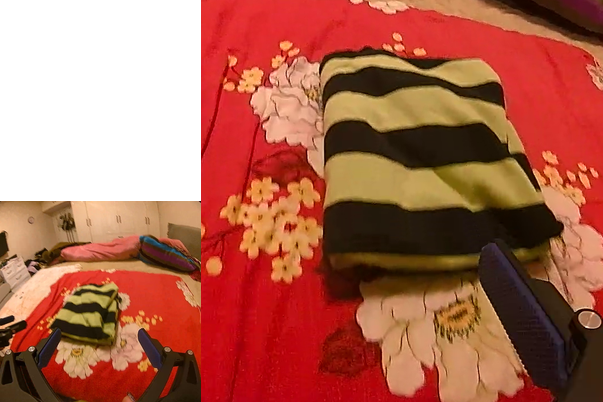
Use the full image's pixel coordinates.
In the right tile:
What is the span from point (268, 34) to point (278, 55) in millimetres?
51

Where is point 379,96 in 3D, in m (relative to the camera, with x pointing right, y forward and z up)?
(-0.020, 0.327, 0.100)

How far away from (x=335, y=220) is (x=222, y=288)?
0.099 meters

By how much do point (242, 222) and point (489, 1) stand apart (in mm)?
843

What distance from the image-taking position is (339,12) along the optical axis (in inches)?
20.01

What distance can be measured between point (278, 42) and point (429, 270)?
0.365 meters

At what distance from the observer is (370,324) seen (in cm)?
25.4

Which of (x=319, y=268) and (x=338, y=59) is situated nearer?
(x=319, y=268)

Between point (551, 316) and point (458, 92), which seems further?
point (458, 92)

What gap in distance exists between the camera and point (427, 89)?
319mm

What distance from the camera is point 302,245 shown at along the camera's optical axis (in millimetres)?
277

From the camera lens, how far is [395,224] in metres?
0.254

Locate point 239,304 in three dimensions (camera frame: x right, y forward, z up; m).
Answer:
(-0.113, 0.229, -0.079)

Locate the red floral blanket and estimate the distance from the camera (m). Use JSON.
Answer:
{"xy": [232, 139], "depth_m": 0.318}

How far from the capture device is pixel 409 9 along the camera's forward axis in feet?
1.881

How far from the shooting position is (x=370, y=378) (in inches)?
9.02

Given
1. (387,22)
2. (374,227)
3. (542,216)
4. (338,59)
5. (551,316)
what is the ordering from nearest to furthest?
(551,316), (374,227), (542,216), (338,59), (387,22)

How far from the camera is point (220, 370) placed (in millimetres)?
197

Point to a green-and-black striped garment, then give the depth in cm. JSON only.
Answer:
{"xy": [420, 156], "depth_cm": 30.1}
